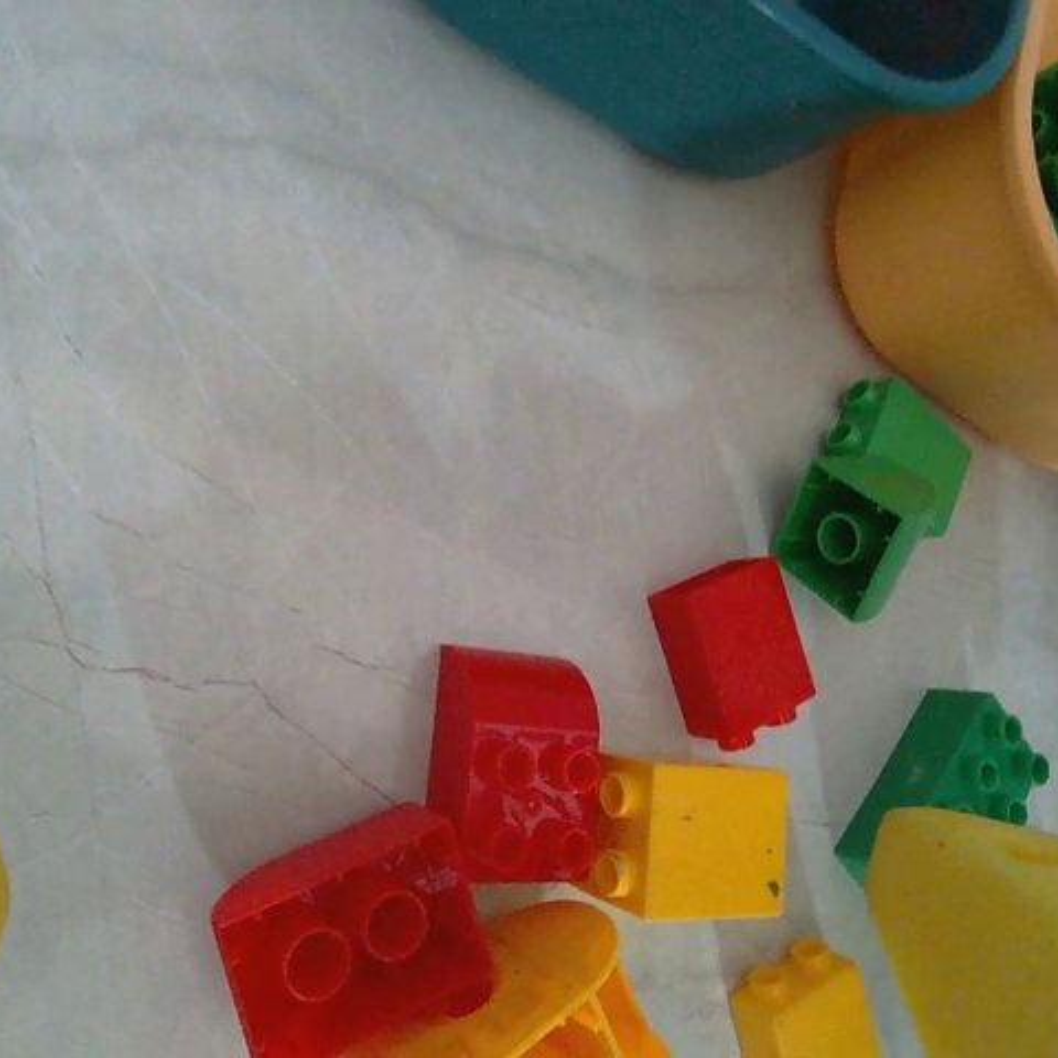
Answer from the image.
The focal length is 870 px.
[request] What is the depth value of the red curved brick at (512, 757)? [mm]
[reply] 178
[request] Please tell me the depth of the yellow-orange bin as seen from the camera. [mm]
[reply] 222
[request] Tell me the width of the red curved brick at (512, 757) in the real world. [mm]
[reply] 37
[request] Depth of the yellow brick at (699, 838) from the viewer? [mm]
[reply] 182
